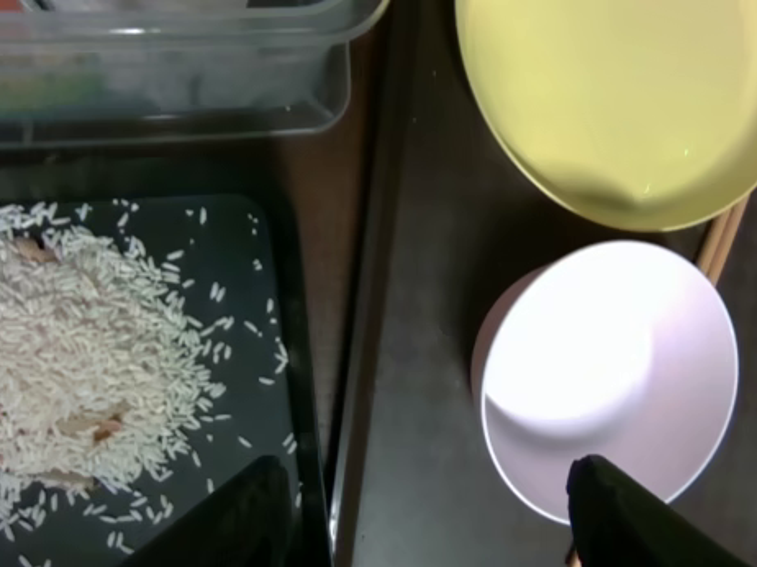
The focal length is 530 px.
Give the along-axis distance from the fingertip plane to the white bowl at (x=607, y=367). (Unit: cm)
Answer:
about 15.7 centimetres
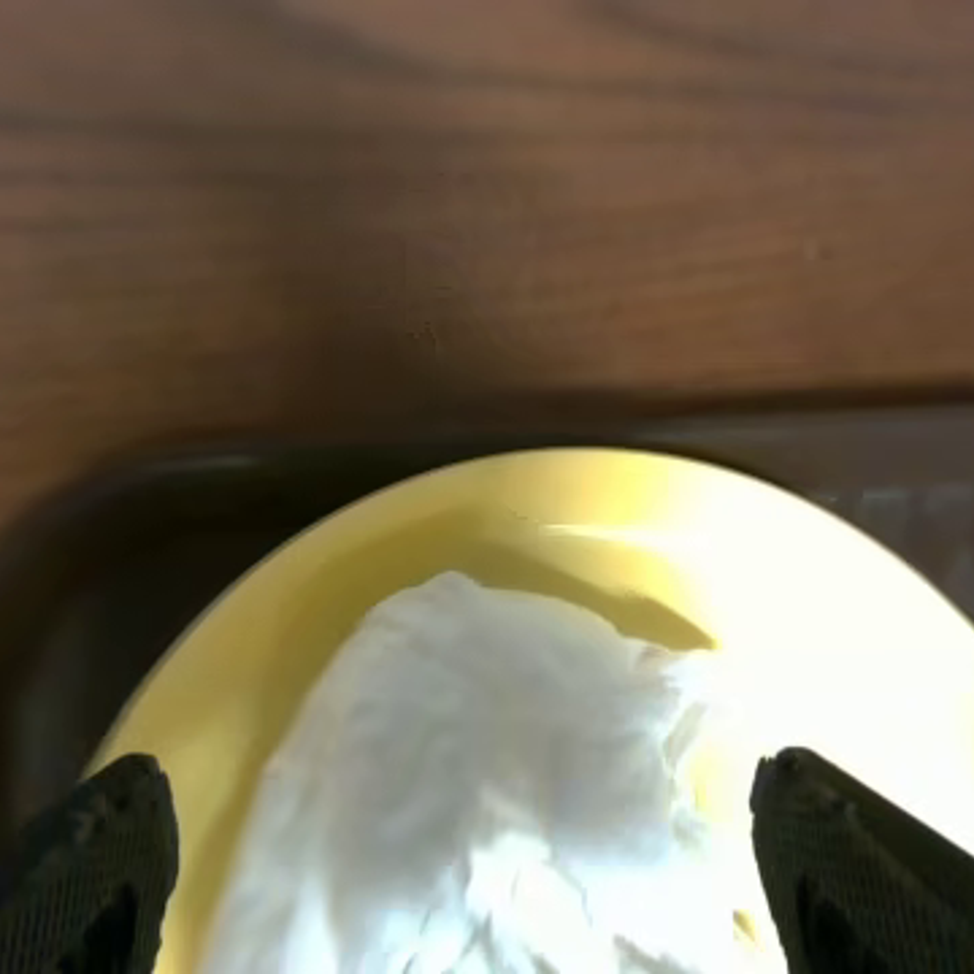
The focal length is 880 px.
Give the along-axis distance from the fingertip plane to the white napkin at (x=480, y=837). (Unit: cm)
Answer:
about 2.4 centimetres
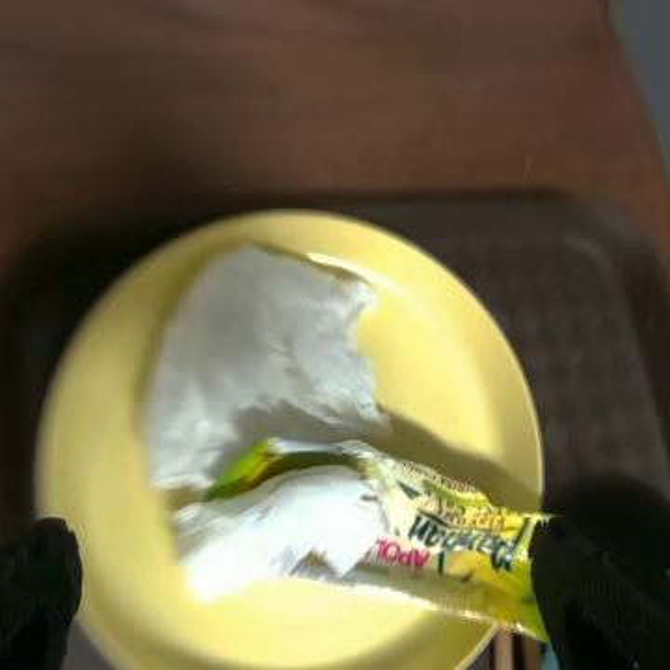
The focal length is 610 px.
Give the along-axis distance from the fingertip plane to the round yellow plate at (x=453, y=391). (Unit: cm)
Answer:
about 14.8 centimetres
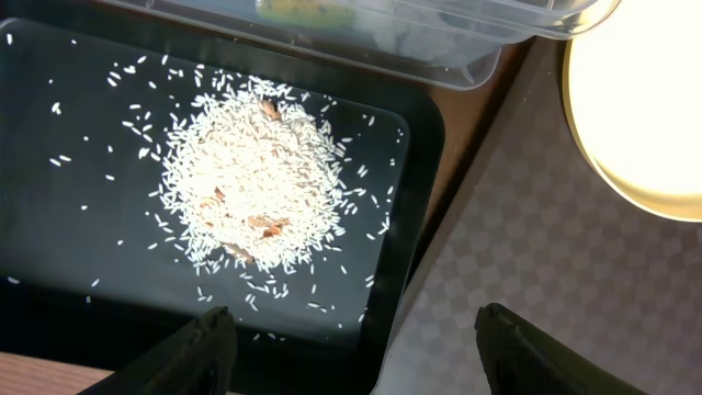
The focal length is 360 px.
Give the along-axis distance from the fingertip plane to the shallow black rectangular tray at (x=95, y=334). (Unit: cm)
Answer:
about 8.9 centimetres
